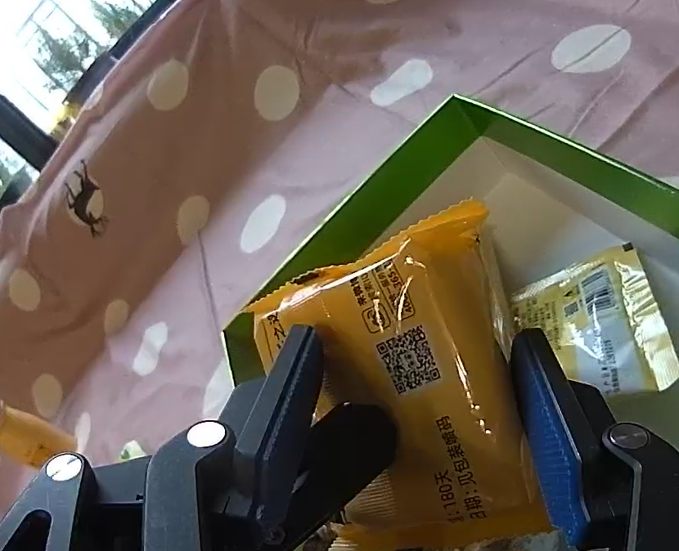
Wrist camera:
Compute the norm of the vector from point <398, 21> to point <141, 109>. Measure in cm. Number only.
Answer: 36.5
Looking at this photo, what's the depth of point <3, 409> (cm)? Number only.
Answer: 52.6
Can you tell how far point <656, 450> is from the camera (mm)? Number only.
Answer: 66
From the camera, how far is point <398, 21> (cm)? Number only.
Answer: 51.2
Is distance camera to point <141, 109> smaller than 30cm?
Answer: no
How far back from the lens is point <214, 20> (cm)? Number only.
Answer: 59.7
